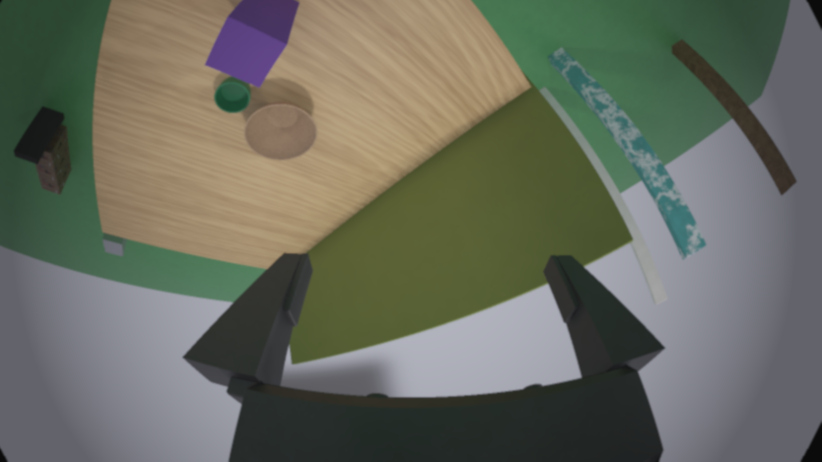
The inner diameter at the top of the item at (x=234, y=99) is 62 mm.
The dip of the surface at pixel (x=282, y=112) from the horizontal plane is 0°.
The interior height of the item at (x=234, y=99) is 26 mm.
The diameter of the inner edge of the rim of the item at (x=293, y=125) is 133 mm.
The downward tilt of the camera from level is 26°.
